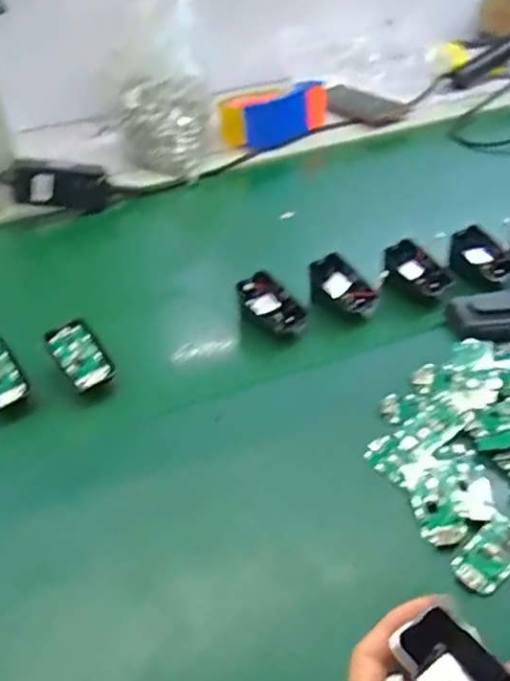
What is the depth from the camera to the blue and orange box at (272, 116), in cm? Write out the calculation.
Edges: (219, 129), (327, 108)
Real size across the view ≈ 16.0 cm
Size in pixels = √((327 - 219)² + (129 - 108)²) = 110 px
Focal length ≈ 610 px
Depth = focal length × real size / size in pixels = 610 × 16.0 / 110 = 88.7 cm
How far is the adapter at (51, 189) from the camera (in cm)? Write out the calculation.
Edges: (8, 182), (112, 192)
Real size across the view ≈ 12.9 cm
Size in pixels = √((112 - 8)² + (192 - 182)²) = 104 px
Depth = focal length × real size / size in pixels = 610 × 12.9 / 104 = 75.7 cm
